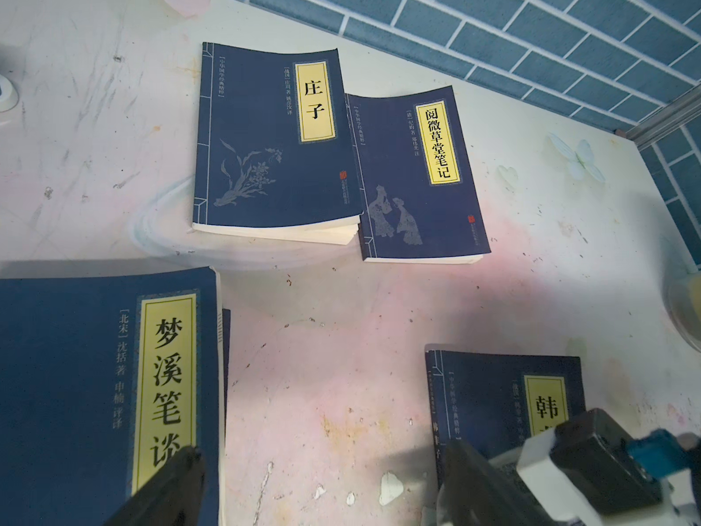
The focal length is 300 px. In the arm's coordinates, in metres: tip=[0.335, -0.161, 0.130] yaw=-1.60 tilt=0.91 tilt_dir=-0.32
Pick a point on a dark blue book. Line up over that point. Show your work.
Dark blue book: at (498, 398)
Spot straight below the gripper: (261, 428)
Offset right in the image: about 0.201 m
Offset up in the image: about 0.018 m
Image right, in the arm's axes = (cos(yaw), sin(yaw)) = (cos(-1.60), sin(-1.60)) = (-0.029, -1.000)
Image up, in the arm's axes = (-sin(yaw), cos(yaw)) = (1.000, -0.029)
Move = offset right * image right + offset up * image up = 0.201 * (-0.029, -1.000) + 0.018 * (1.000, -0.029) = (0.012, -0.202) m
Target = tip + move = (0.335, -0.161) + (0.012, -0.202) = (0.347, -0.363) m
Distance to move = sqrt(0.012^2 + (-0.202)^2) = 0.202 m
Lined up already (within 0.02 m)? 0.202 >= 0.02, so no
